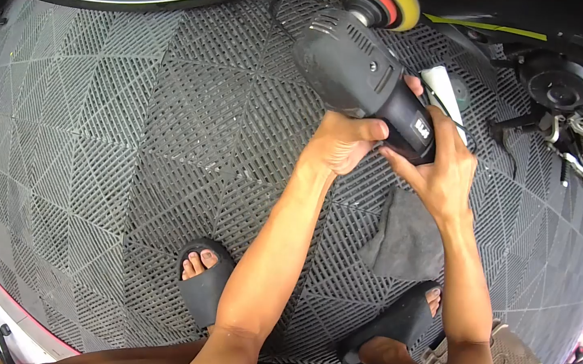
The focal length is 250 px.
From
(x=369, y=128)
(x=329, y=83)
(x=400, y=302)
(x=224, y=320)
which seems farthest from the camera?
(x=400, y=302)

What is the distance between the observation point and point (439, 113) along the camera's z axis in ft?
0.751

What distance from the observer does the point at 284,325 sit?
0.491 meters

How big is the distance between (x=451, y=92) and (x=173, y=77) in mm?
559

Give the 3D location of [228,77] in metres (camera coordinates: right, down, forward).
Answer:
(-0.117, -0.203, 0.441)

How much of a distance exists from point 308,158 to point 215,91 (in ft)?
0.881

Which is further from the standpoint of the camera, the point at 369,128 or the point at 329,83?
the point at 369,128

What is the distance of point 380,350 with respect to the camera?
412 millimetres

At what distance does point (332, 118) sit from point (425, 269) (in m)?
0.414

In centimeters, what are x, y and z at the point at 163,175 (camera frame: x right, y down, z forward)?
(-24.9, -1.5, 44.5)

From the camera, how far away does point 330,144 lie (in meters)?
0.262

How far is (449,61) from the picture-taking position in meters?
0.456

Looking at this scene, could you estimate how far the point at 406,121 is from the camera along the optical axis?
0.220m

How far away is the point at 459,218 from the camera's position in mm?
250

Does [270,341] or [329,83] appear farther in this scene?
[270,341]

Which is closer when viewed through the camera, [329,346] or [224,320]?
[224,320]

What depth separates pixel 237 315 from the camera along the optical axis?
0.817 ft

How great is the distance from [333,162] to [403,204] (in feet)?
0.802

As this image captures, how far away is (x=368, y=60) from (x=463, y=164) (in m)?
0.156

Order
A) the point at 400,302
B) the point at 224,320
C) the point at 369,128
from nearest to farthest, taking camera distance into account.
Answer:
the point at 369,128 → the point at 224,320 → the point at 400,302

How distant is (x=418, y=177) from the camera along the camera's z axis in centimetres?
25.7

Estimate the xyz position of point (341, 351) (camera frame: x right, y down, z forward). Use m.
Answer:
(0.128, 0.400, 0.485)

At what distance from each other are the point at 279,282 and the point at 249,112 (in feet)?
1.005
